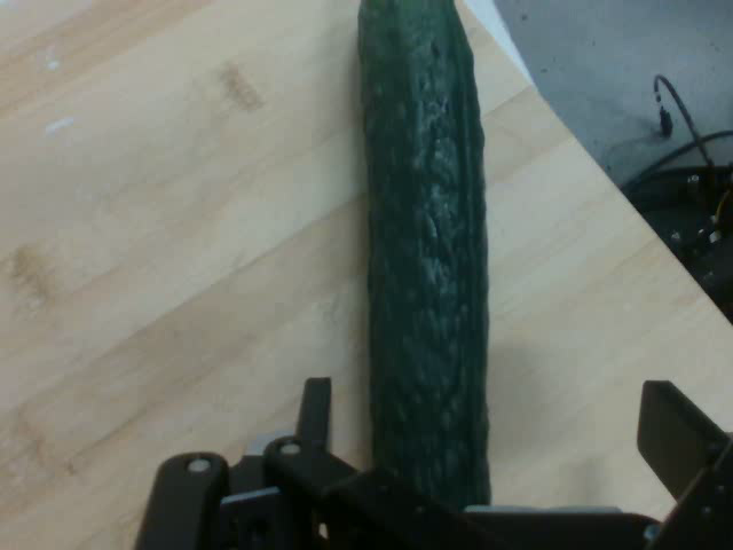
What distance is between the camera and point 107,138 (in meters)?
0.25

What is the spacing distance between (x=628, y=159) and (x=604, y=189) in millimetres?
661

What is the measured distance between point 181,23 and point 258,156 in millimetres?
63

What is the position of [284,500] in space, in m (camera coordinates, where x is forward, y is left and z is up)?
(0.123, 0.015, -0.040)

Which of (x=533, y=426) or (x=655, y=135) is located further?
(x=655, y=135)

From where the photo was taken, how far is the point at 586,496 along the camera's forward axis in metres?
0.23

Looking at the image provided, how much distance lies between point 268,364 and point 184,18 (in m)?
0.14

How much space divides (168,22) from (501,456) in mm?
200

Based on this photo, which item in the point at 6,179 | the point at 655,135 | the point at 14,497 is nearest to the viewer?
the point at 14,497

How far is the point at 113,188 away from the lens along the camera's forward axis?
0.25 metres

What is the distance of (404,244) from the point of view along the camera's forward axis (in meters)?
0.21

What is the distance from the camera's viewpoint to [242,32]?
0.872 ft

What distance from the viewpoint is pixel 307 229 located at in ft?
0.81

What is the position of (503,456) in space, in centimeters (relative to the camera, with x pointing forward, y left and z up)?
(22.8, -4.5, -6.0)

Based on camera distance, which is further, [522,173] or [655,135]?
[655,135]

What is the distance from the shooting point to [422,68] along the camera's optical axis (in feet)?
0.72

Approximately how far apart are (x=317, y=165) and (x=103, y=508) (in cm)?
13.4

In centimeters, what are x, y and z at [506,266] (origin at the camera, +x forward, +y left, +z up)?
(24.5, -4.9, 0.3)

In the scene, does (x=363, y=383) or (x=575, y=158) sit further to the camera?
(x=575, y=158)

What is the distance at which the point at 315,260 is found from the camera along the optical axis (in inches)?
9.56

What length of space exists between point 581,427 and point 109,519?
0.504 feet

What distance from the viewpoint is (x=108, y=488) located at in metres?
0.22

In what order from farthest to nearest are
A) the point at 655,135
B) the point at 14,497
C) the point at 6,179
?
the point at 655,135 > the point at 6,179 > the point at 14,497
